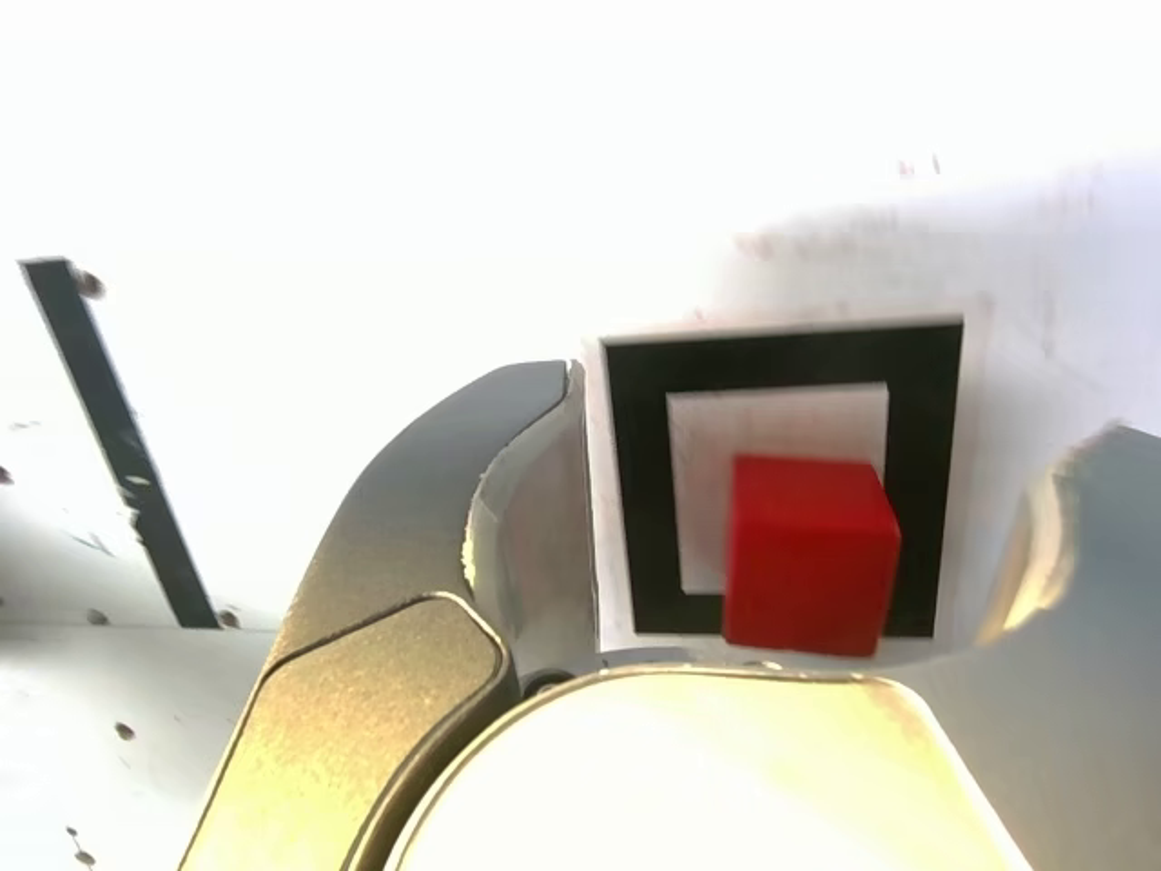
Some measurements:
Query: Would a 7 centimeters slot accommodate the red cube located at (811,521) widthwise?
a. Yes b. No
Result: a. Yes
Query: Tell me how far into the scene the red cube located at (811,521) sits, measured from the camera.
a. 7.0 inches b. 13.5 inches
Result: a. 7.0 inches
